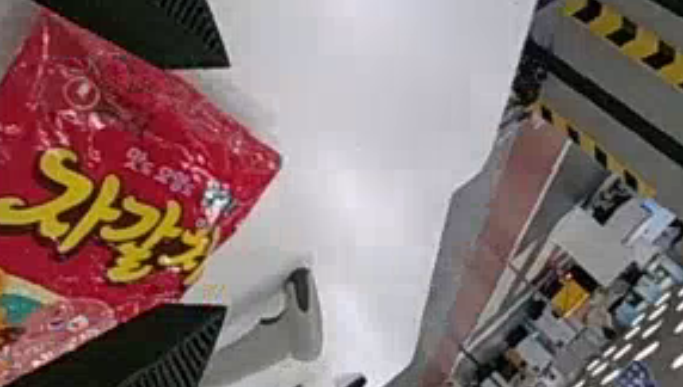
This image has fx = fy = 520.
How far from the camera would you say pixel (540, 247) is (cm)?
641.9
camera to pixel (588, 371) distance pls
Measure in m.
10.353
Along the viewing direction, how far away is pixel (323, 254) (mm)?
604
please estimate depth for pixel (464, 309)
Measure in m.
5.908
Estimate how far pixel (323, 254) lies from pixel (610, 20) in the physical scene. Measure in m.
2.104
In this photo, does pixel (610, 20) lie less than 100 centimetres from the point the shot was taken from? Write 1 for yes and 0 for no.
0
